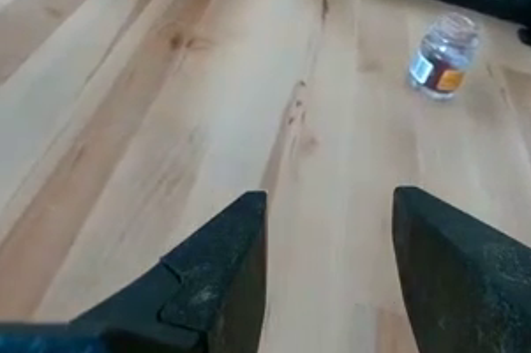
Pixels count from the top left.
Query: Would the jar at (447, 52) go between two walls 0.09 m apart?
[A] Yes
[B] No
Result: A
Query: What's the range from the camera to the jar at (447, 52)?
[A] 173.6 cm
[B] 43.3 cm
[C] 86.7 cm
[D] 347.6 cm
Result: B
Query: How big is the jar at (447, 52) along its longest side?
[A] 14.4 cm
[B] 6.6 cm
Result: B
